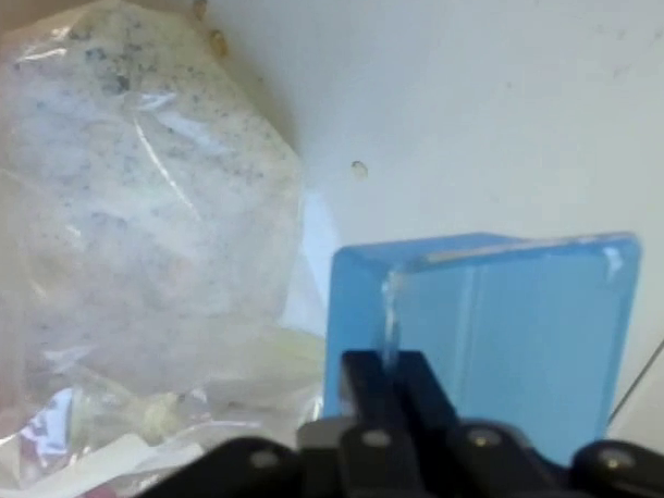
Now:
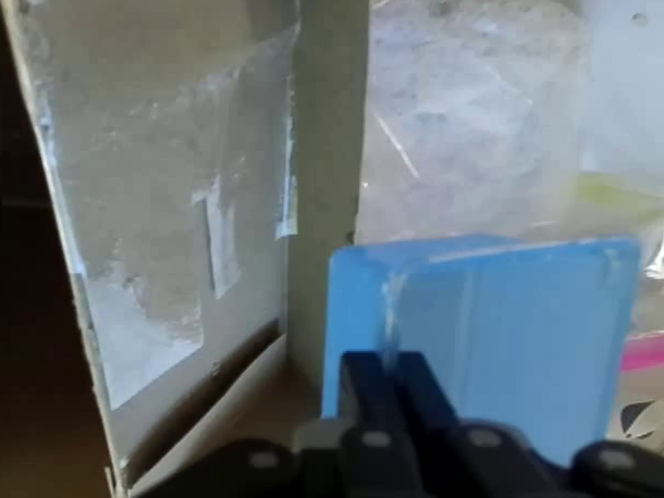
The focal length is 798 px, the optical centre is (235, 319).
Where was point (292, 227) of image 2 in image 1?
out of view
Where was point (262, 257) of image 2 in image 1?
out of view
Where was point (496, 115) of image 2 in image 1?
[183, 235]
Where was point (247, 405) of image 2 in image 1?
out of view
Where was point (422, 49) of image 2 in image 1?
[95, 129]
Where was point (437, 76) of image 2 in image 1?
[113, 168]
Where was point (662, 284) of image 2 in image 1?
hidden
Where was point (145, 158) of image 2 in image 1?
out of view
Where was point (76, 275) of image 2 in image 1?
out of view
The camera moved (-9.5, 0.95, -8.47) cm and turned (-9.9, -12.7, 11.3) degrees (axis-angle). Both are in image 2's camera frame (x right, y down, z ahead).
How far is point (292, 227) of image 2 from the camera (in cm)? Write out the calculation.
Same point in image 1: out of view, so can't triangulate
Depth ≈ 31.7 cm
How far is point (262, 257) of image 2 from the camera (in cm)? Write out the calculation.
Same point in image 1: out of view, so can't triangulate
Depth ≈ 31.7 cm
